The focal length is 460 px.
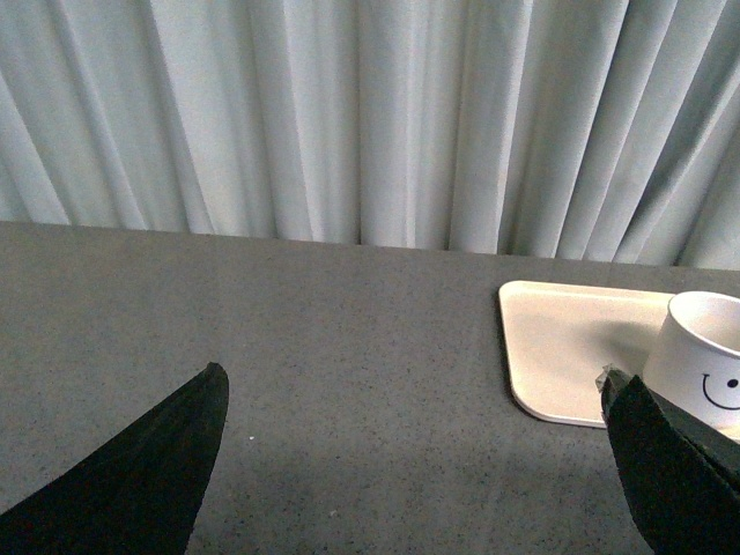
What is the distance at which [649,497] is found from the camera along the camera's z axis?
0.08 meters

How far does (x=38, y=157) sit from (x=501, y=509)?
30.07 inches

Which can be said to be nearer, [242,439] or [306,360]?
[242,439]

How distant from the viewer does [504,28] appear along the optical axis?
0.49 meters

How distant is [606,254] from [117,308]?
65.1cm

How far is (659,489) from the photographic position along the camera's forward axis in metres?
0.08

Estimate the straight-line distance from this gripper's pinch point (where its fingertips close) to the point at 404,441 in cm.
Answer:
29.6

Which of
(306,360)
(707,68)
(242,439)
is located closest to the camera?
(242,439)

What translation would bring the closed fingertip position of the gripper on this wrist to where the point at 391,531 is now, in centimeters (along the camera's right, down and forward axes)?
(0.6, 14.6, 21.0)

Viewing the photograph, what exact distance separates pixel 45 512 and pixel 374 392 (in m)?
0.38

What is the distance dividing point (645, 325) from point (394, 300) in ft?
0.94

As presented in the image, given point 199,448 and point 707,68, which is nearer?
point 199,448

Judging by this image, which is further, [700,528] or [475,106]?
[475,106]

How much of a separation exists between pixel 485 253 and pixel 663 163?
0.25m

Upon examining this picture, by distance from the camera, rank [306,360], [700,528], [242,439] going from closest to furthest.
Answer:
[700,528], [242,439], [306,360]

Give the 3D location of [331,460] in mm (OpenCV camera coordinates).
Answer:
(-30, 138, 360)

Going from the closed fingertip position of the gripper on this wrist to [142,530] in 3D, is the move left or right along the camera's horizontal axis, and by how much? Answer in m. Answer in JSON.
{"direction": "left", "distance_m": 0.044}

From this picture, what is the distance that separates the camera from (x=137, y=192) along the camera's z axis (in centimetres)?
69.9

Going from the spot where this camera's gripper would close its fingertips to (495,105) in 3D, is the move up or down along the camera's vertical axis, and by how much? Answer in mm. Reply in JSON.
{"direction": "up", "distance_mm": 233}

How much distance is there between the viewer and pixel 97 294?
22.56 inches

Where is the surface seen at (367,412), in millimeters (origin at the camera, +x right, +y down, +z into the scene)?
(-2, 112, 404)

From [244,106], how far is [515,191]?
39.0 cm

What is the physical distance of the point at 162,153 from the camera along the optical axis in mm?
661

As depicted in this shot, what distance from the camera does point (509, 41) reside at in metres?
0.50

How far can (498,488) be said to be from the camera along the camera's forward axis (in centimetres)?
34.1

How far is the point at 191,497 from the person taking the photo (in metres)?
0.09

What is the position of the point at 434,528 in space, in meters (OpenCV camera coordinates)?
(0.044, 0.167, 0.314)
